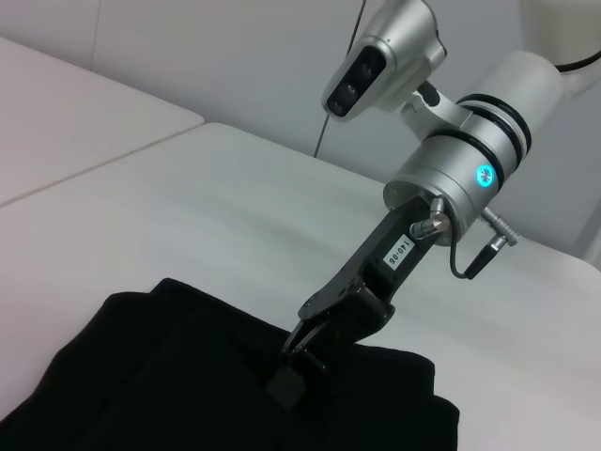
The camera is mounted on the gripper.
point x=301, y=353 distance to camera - 367 mm
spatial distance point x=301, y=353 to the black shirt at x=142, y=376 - 99 mm
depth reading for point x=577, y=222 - 808 mm
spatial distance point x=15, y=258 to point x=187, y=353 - 154 mm
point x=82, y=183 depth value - 556 mm
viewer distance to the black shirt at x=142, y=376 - 343 mm
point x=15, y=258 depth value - 421 mm
